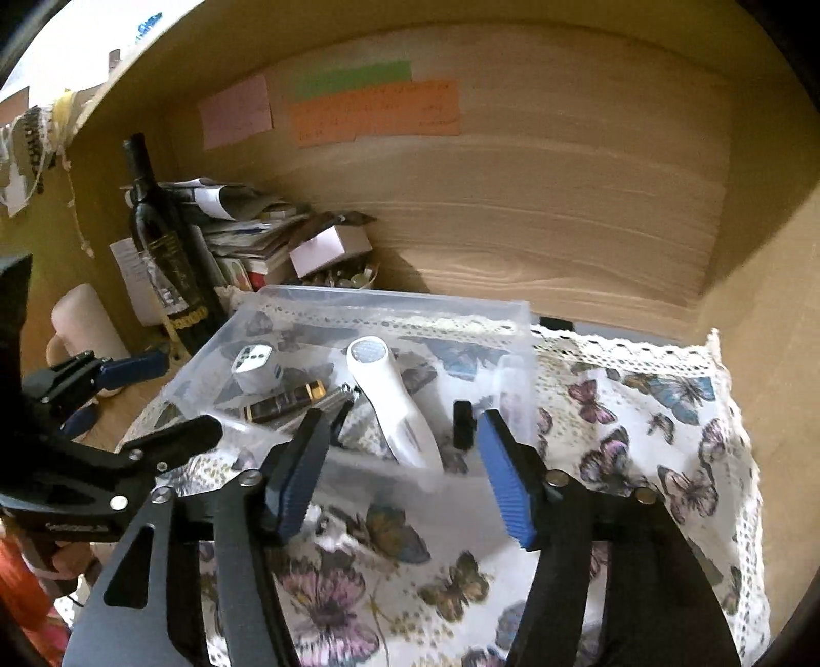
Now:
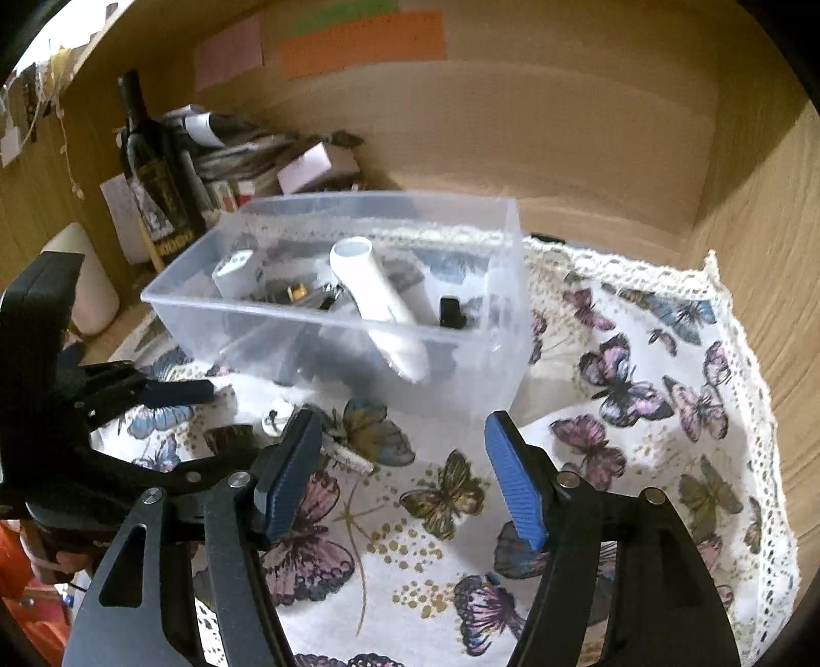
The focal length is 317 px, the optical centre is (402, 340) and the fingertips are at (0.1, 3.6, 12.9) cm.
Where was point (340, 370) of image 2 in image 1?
[361, 475]
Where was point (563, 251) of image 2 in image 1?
[571, 338]
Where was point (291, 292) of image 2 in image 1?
[310, 390]
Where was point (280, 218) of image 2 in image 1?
[294, 302]
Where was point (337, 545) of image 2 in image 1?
[364, 627]
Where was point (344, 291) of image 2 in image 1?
[361, 394]
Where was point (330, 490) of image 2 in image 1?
[356, 584]
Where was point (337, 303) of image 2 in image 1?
[355, 406]
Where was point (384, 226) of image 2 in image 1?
[397, 315]
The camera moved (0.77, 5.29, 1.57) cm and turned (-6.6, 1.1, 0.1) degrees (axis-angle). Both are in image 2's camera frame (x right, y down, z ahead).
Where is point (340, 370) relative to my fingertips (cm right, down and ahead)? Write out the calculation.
In image 1: (361, 475)
Lens distortion: too large to triangulate
Estimated depth ≈ 17.0 cm
Right of the camera = (x - centre x) · depth / focal length = (340 - 402) · 17.0 / 317 = -3.3 cm
Down from the camera = (y - centre y) · depth / focal length = (370 - 340) · 17.0 / 317 = 1.6 cm
From the fingertips = (right, down, depth) - fingertips = (-3.3, 1.6, 17.0) - (0.1, 3.6, 12.9) = (-3.4, -2.0, 4.1) cm
Between the fingers? no
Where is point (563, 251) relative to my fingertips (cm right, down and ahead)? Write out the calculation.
In image 1: (571, 338)
Lens distortion: too large to triangulate
Estimated depth ≈ 28.5 cm
Right of the camera ≈ 16.5 cm
Down from the camera ≈ -9.1 cm
From the fingertips = (right, down, depth) - fingertips = (16.5, -9.1, 28.5) - (0.1, 3.6, 12.9) = (16.4, -12.7, 15.6) cm
Between the fingers? no
